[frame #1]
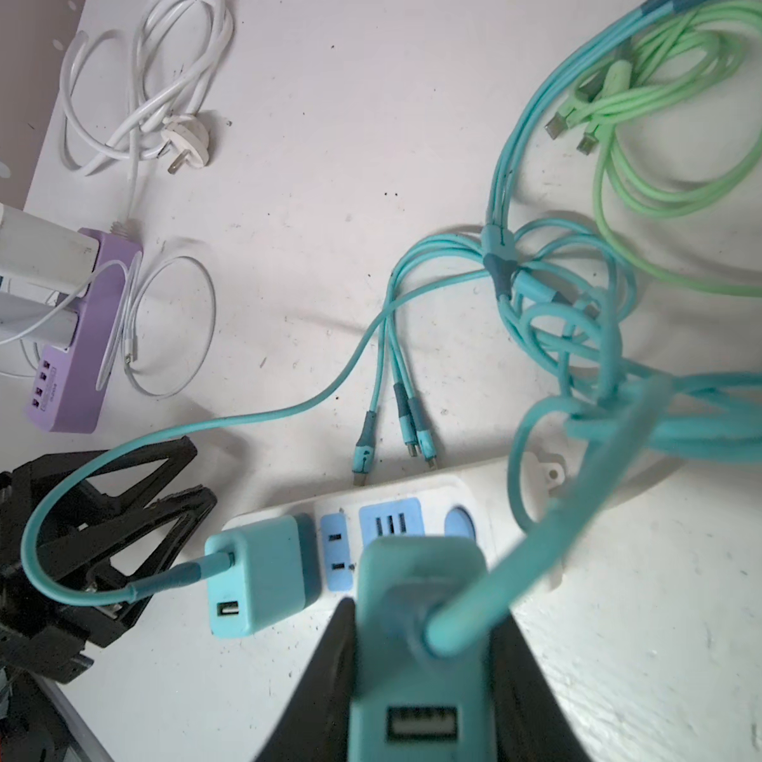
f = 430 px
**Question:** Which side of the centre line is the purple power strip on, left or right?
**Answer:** left

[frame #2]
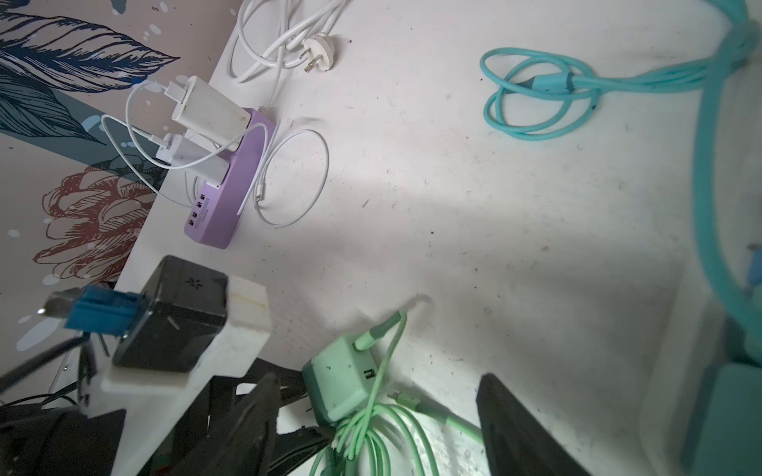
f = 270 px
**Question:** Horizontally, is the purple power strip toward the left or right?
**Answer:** left

